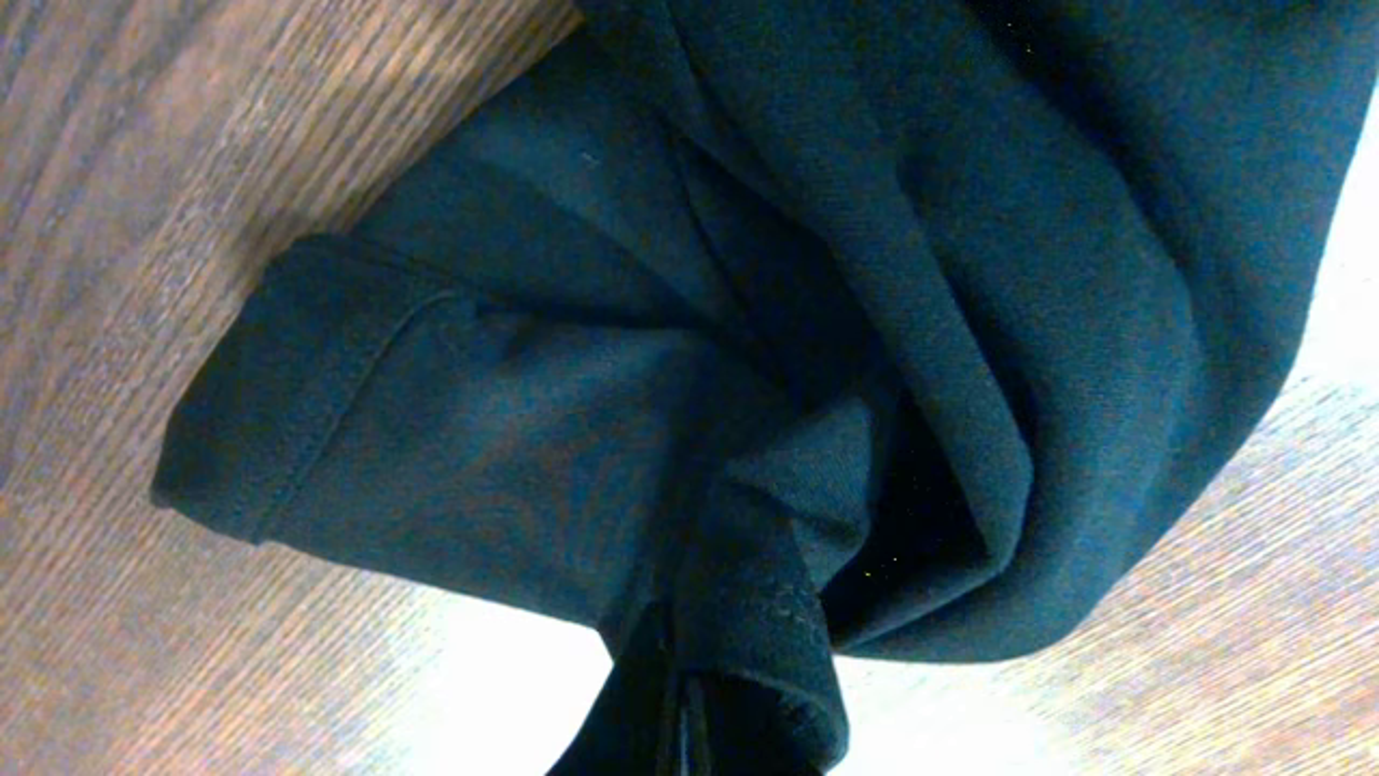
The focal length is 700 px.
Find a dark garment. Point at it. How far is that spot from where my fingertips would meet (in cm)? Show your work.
Where the fingertips would meet: at (684, 637), depth: about 9.5 cm
Dark garment: at (778, 363), depth: about 11.3 cm
Ahead = object depth - fingertip depth = 11.3 - 9.5 = 1.8 cm
Right of the fingertips: about 1.5 cm
Down from the fingertips: about -3.8 cm
Straight-line distance = sqrt(ahead^2 + right^2 + down^2) = sqrt(1.8^2 + 1.5^2 + (-3.8)^2) = 4.5 cm
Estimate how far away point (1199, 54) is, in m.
0.087
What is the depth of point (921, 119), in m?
0.093
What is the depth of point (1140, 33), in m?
0.086
